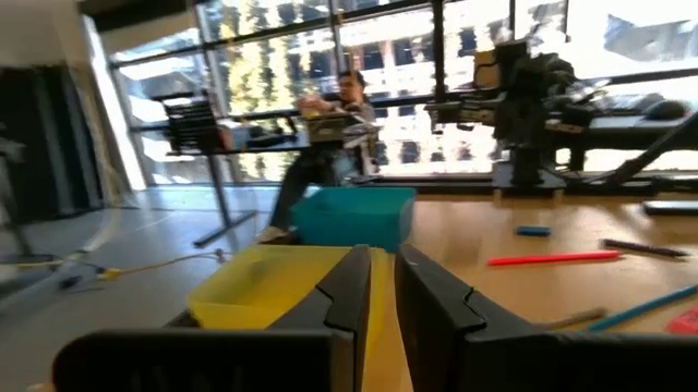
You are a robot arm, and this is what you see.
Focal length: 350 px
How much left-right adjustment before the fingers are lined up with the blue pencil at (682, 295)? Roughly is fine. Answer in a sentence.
Measured left/right from the fingertips, the blue pencil at (682, 295) sits 0.34 m right.
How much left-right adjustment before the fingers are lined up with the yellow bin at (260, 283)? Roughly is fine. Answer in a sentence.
Measured left/right from the fingertips, the yellow bin at (260, 283) sits 0.13 m left.
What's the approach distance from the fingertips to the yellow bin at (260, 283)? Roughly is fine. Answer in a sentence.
The forward offset of the yellow bin at (260, 283) from the gripper's fingertips along the tool axis is 0.30 m.
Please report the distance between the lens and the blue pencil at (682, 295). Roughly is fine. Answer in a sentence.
The camera sees the blue pencil at (682, 295) at a depth of 0.37 m.
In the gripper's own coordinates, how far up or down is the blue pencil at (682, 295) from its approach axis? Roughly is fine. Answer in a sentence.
To bring the jaws onto the blue pencil at (682, 295) vertically in the wrist view, the gripper should travel 0.17 m down.
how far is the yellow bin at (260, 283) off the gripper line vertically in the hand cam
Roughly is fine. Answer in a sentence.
Relative to where the jaws point in the wrist view, the yellow bin at (260, 283) is 0.21 m down.
